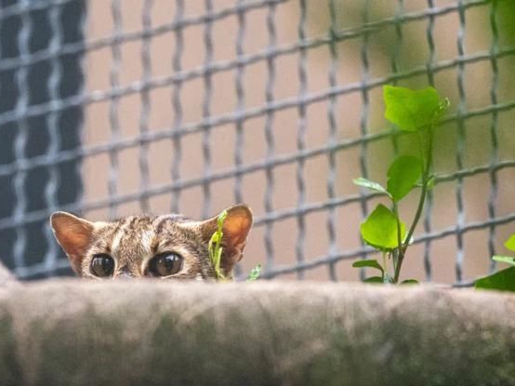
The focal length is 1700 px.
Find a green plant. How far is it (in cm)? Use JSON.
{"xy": [401, 180], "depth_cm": 100.3}
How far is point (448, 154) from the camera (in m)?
0.659
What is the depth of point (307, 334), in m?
0.740
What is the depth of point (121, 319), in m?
0.737
